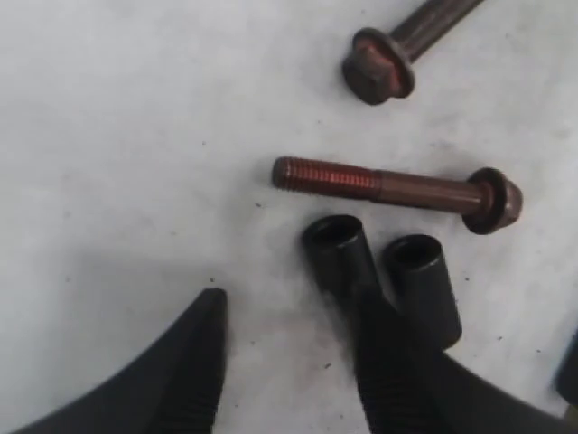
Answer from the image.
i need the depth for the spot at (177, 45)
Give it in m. 0.104m
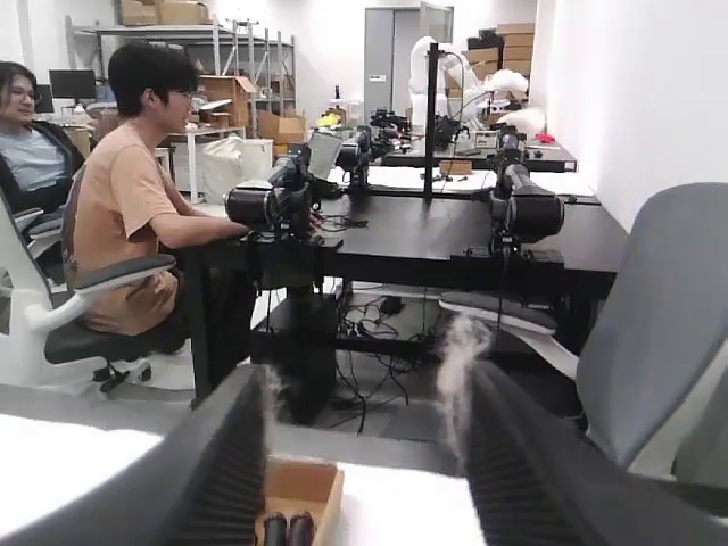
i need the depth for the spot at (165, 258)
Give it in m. 1.500m
